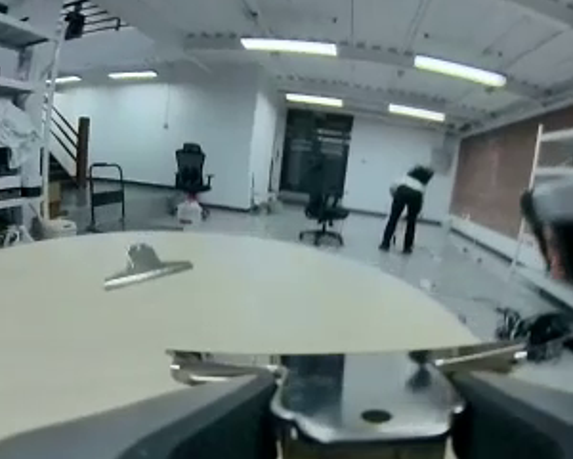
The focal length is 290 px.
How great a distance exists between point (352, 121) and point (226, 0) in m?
2.83

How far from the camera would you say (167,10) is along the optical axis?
3326 millimetres

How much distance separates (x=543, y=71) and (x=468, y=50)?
1131 mm

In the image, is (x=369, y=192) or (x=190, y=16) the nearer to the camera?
(x=190, y=16)

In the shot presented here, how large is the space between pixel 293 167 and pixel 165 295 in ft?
16.53

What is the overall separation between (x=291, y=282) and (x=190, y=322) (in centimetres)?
22.1

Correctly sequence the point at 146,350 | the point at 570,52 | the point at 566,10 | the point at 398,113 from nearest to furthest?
the point at 146,350 < the point at 566,10 < the point at 570,52 < the point at 398,113

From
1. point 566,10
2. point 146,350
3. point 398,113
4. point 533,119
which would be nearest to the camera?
point 146,350

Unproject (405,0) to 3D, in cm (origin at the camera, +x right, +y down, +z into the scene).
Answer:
(111.1, -239.9, 234.9)

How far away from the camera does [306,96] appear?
494.7 cm

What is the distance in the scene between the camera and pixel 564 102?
106.31 inches

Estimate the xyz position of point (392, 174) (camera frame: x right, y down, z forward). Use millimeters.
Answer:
(1901, -1011, 4937)

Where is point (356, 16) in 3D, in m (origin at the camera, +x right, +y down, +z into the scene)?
(0.714, -2.554, 2.912)

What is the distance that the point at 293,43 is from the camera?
3.21 metres

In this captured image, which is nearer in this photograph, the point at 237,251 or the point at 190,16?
the point at 237,251

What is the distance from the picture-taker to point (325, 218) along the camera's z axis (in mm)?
3951

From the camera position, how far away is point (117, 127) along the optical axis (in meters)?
5.61

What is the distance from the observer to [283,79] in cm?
495.0

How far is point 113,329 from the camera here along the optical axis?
1.252 ft

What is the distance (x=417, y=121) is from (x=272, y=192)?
3014 millimetres

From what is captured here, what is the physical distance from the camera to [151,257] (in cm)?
56.3

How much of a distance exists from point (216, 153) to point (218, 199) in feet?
2.78

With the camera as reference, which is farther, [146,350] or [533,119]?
[533,119]
